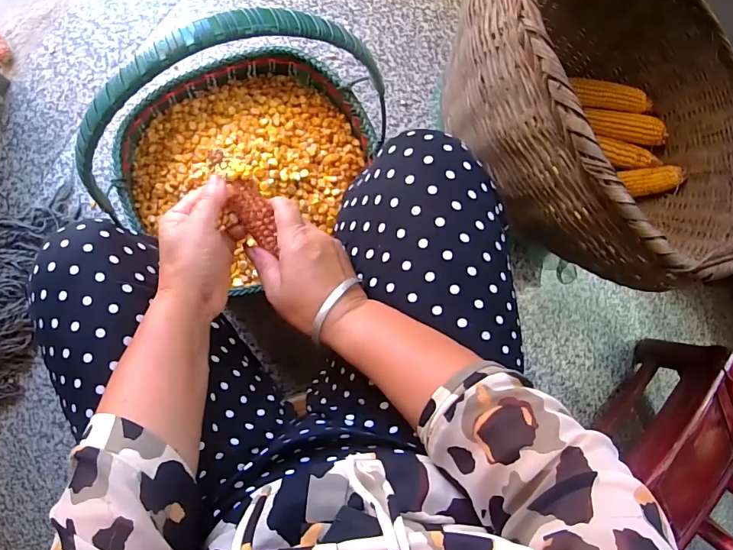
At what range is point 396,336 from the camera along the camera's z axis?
34.9 centimetres

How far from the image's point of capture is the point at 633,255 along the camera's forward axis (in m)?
0.45

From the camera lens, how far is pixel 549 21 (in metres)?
0.73

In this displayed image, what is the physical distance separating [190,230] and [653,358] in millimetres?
910

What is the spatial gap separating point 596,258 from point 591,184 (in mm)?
109

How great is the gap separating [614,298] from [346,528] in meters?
0.84

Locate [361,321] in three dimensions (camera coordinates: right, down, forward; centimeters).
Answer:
(-0.4, 3.5, 35.9)

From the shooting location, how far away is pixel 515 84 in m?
0.43

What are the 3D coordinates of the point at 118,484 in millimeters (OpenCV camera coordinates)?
(-143, 124, 229)

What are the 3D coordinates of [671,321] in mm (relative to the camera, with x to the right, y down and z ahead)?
(739, 84, 950)

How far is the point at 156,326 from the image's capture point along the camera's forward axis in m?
0.30

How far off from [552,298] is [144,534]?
791mm

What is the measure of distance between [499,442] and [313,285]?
0.588ft

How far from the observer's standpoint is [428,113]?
0.79 meters

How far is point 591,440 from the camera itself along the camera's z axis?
0.846 ft

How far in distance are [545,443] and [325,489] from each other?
14.7cm

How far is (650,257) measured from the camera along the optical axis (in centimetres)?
42.6

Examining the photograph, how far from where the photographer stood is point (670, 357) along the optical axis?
79.2 centimetres
